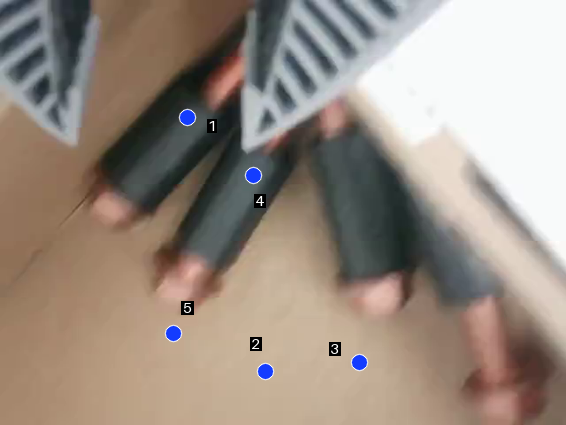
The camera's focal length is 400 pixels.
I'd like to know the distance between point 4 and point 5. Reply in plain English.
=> Around 7.6cm.
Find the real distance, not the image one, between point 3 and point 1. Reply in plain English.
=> Straight line: 12.6cm.
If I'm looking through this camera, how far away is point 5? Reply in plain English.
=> I'd estimate 17.2cm.
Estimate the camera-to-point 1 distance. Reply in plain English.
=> About 15.9cm.
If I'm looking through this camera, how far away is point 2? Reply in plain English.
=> Maybe 17.2cm.
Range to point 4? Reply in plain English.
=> I'd estimate 16.2cm.
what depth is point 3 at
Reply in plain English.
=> Approximately 17.4cm.
